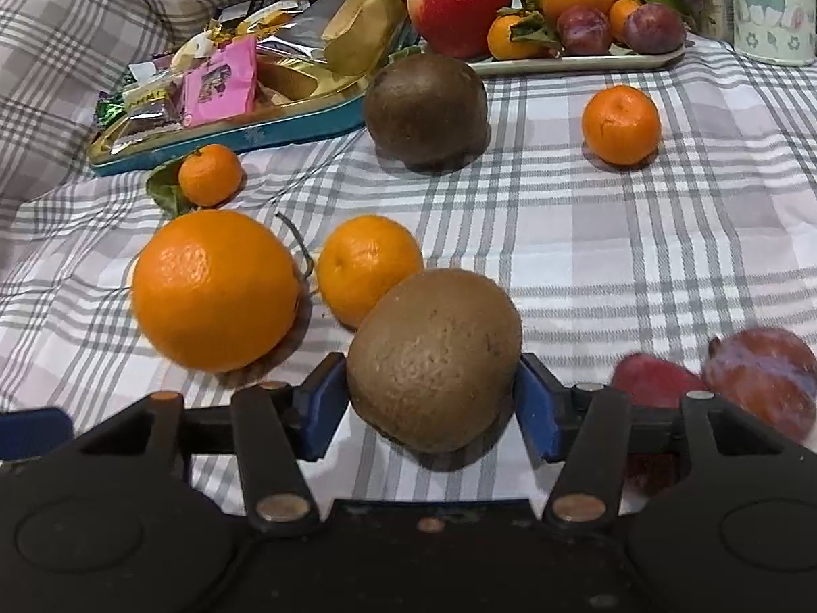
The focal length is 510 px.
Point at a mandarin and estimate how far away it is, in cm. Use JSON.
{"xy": [216, 287], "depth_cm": 17.8}
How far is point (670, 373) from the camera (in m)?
0.133
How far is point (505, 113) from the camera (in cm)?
29.6
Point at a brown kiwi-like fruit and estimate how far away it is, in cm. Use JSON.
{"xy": [434, 357], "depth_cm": 12.0}
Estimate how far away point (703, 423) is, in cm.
7.6
